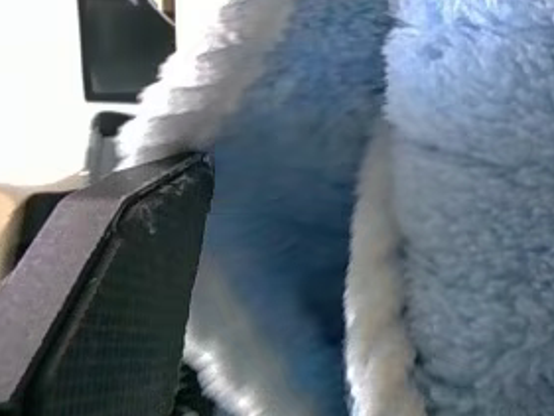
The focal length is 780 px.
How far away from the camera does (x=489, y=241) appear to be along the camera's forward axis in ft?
0.253

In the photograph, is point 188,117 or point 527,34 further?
point 188,117

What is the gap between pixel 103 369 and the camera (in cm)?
7.3

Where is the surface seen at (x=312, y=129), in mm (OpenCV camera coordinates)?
(5, -10, 97)

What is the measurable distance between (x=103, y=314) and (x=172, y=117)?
0.105 feet

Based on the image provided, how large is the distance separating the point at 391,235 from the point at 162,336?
26 mm

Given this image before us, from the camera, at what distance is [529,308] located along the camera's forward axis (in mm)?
77

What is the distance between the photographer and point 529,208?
0.075 m

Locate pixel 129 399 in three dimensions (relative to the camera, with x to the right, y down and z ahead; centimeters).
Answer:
(-1.4, 1.8, 7.9)

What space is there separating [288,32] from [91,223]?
31mm

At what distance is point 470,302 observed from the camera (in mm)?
79

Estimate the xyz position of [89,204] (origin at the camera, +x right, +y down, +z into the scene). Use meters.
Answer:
(-0.018, -0.001, 0.081)

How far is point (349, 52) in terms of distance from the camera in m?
0.090

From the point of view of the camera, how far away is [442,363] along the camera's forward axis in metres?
0.082

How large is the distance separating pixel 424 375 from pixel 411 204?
0.018 meters

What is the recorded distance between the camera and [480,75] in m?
0.072

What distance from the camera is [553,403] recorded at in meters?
0.082

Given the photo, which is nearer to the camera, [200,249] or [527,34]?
[527,34]
